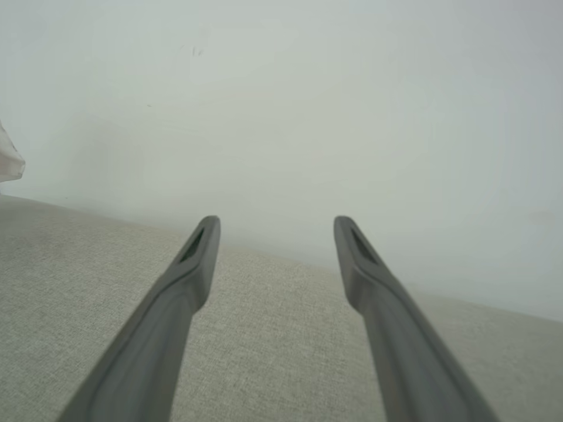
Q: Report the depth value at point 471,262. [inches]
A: Approximately 17.6 inches.
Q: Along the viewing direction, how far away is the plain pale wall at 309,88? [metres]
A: Approximately 0.433 metres.
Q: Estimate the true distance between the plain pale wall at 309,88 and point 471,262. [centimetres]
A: Approximately 36.9 centimetres.
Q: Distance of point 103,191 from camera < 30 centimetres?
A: Nope.
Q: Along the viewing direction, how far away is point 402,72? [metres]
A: Approximately 0.392 metres.
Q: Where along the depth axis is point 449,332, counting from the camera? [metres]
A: Approximately 0.262 metres.
